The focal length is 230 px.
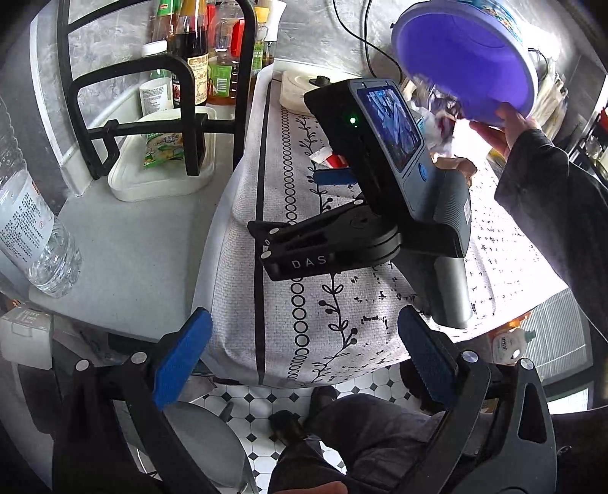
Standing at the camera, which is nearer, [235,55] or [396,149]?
[396,149]

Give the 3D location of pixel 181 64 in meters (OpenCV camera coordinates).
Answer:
(-0.079, -0.116, 0.103)

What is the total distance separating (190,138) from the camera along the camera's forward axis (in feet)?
0.51

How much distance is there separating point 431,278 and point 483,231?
0.26 m

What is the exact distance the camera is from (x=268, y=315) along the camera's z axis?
0.553ft

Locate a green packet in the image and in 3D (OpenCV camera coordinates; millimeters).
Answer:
[163, 146], at (-154, -107, 209)

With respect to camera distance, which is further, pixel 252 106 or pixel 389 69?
pixel 389 69

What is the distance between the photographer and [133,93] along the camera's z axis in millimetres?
240

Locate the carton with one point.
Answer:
[331,158]

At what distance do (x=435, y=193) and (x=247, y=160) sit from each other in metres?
0.20

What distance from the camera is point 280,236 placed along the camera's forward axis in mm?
156

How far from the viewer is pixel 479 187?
1.280 ft

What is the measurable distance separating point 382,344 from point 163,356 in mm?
167

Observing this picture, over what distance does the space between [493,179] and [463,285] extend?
0.54 meters

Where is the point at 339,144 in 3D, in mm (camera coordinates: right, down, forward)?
(19, -52, 114)

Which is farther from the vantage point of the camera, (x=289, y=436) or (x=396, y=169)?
(x=289, y=436)

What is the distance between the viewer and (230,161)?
0.841 feet

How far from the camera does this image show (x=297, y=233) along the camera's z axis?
0.507 ft

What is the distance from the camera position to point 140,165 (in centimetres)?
20.2

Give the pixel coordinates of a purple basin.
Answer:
(467, 53)
